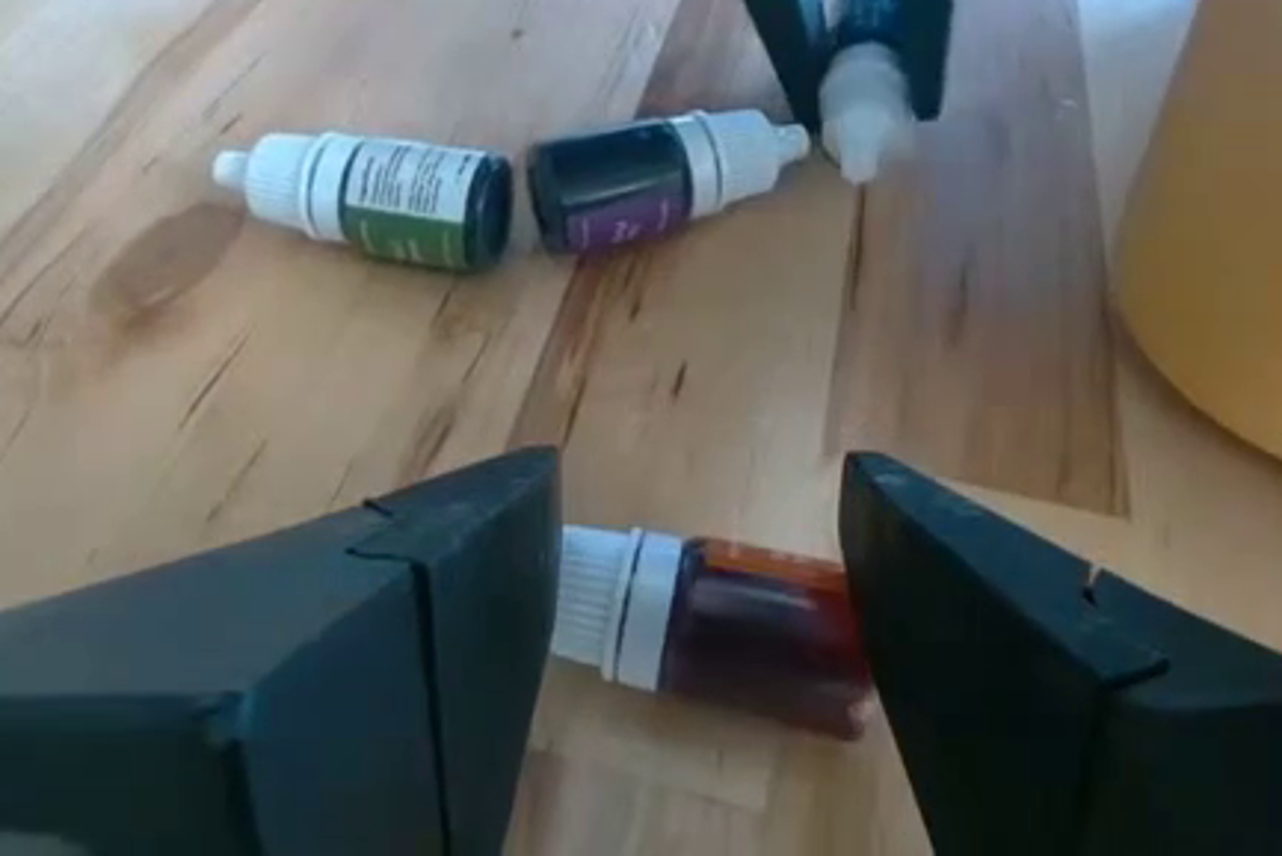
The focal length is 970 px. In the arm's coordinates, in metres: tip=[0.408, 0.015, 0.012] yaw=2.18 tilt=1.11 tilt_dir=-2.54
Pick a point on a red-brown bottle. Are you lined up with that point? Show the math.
Red-brown bottle: at (726, 620)
Where the gripper would land if it went straight down: (706, 540)
Gap right in the image ≈ 0.002 m
Gap up in the image ≈ -0.010 m
Image right, in the arm's axes = (cos(yaw), sin(yaw)) = (cos(2.18), sin(2.18)) = (-0.572, 0.820)
Image up, in the arm's axes = (-sin(yaw), cos(yaw)) = (-0.820, -0.572)
Move = gap right * image right + gap up * image up = 0.002 * (-0.572, 0.820) + (-0.010) * (-0.820, -0.572) = (0.007, 0.007) m
Goal = tip + move = (0.408, 0.015) + (0.007, 0.007) = (0.415, 0.022) m
Length of the move = sqrt(0.007^2 + 0.007^2) = 0.010 m
Lined up (within 0.02 m)? 0.010 < 0.02, so yes
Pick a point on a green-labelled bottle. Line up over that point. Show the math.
Green-labelled bottle: at (383, 191)
Where the gripper would land if it went straight down: (706, 540)
Gap right in the image ≈ -0.047 m
Gap up in the image ≈ 0.056 m
Image right, in the arm's axes = (cos(yaw), sin(yaw)) = (cos(2.18), sin(2.18)) = (-0.572, 0.820)
Image up, in the arm's axes = (-sin(yaw), cos(yaw)) = (-0.820, -0.572)
Move = gap right * image right + gap up * image up = -0.047 * (-0.572, 0.820) + 0.056 * (-0.820, -0.572) = (-0.019, -0.071) m
Goal = tip + move = (0.408, 0.015) + (-0.019, -0.071) = (0.389, -0.056) m
Length of the move = sqrt((-0.019)^2 + (-0.071)^2) = 0.073 m
Lined up to begin with (within 0.02 m)? 0.073 >= 0.02, so no
